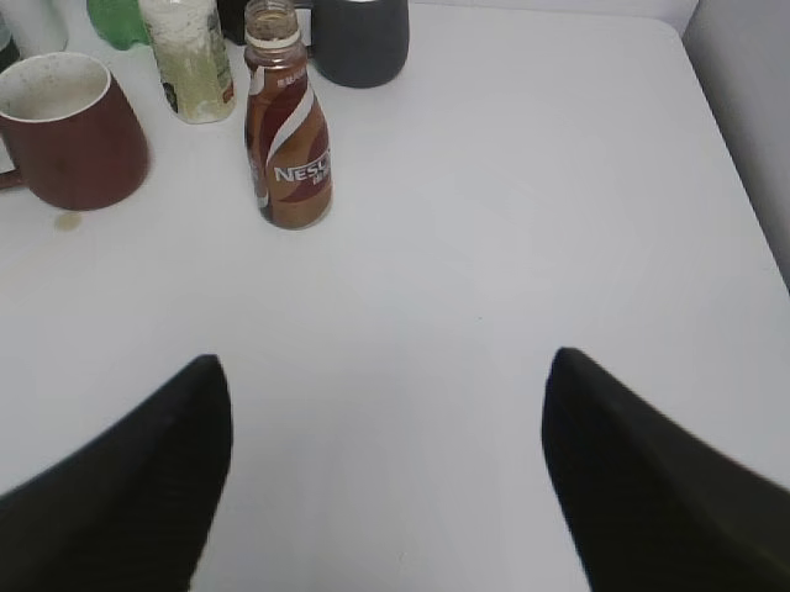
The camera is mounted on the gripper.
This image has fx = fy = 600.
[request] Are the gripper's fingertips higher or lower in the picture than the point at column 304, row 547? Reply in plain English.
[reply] The gripper's fingertips are higher in the picture.
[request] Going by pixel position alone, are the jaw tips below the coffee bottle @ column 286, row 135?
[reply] Yes.
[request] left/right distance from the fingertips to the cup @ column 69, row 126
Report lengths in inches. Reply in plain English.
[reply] The side-to-side move that centers the gripper on the cup @ column 69, row 126 is 7.9 in to the left.
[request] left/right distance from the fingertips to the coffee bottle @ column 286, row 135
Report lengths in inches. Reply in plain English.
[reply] The side-to-side move that centers the gripper on the coffee bottle @ column 286, row 135 is 2.4 in to the left.
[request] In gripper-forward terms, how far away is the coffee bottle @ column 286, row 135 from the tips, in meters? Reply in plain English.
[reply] Projected onto the approach axis, the distance from the fingertips to the coffee bottle @ column 286, row 135 comes to 0.282 m.
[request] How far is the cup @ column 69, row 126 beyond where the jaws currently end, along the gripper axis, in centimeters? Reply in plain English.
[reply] In the pointing direction, the distance still to close between the jaws and the cup @ column 69, row 126 is 30.0 cm.
